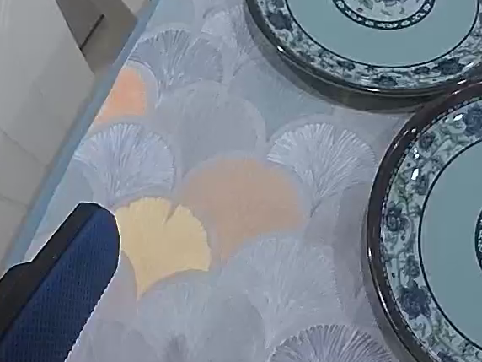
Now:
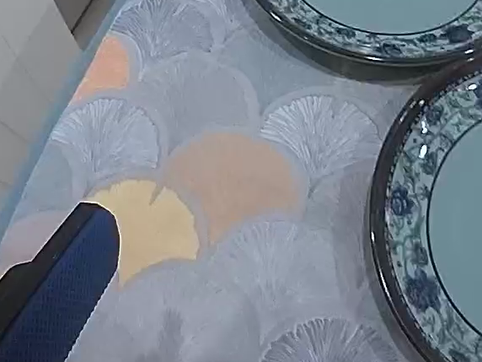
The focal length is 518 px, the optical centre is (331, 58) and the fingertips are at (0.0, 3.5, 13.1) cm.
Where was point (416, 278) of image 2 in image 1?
[409, 288]
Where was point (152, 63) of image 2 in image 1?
[168, 92]
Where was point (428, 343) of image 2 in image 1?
[419, 346]
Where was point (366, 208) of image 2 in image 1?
[364, 226]
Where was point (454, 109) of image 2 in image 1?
[445, 136]
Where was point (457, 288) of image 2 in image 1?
[446, 297]
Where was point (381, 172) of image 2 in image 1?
[377, 193]
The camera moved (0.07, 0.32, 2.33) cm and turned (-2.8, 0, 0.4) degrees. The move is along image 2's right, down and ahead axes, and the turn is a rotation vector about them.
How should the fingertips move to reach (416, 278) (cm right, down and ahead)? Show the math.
In image 1: (409, 288)
Lens distortion: too large to triangulate
Depth by eye: about 19.2 cm
Right of the camera: about 3.4 cm
Down from the camera: about 8.8 cm
Offset = (right, down, depth) - fingertips = (3.4, 8.8, 19.2) - (0.0, 3.5, 13.1) = (3.4, 5.3, 6.1) cm
Between the fingers? no
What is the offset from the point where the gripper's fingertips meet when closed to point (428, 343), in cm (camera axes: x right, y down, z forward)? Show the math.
In image 1: (419, 346)
Lens distortion: too large to triangulate
Depth by eye: about 17.0 cm
Right of the camera: about 3.6 cm
Down from the camera: about 10.6 cm
Offset = (right, down, depth) - fingertips = (3.6, 10.6, 17.0) - (0.0, 3.5, 13.1) = (3.6, 7.1, 3.9) cm
Between the fingers? no
